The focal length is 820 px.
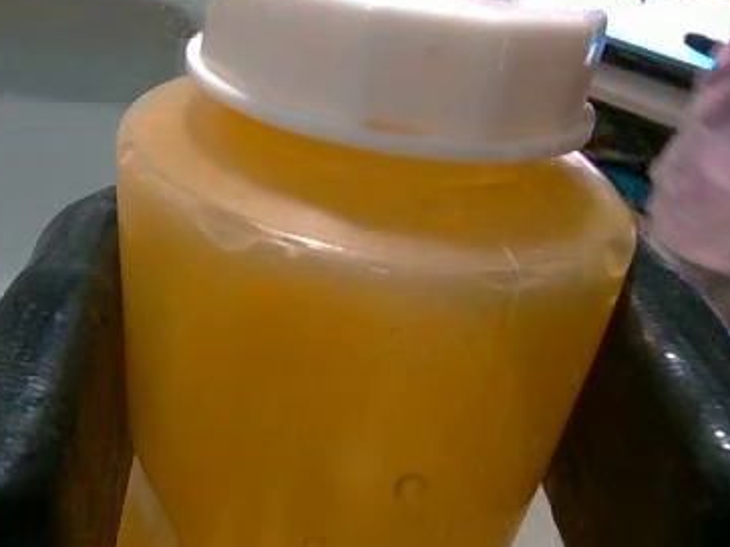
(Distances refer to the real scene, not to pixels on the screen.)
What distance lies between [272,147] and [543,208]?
0.023m

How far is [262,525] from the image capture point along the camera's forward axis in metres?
0.076

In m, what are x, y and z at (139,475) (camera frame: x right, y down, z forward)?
(-0.022, 0.020, 0.080)

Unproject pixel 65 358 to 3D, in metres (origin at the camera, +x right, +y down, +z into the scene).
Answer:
(-0.023, 0.007, 0.062)

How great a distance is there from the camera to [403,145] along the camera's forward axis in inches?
2.38

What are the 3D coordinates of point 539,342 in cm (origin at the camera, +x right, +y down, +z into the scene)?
(1.4, 0.5, 6.8)

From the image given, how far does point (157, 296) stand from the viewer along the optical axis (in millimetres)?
68

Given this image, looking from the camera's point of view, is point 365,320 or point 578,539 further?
point 578,539

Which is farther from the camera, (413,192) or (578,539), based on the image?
(578,539)

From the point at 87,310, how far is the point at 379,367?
0.025 m

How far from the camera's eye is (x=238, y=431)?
0.070 meters

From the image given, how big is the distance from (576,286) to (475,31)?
22mm

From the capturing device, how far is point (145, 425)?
76 millimetres

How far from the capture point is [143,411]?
75 millimetres

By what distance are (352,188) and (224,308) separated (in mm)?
14

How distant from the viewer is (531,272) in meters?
0.064

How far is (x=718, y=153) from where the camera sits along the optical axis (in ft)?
3.169

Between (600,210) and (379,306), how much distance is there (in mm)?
23

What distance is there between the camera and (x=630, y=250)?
73 millimetres

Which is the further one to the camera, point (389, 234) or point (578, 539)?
point (578, 539)
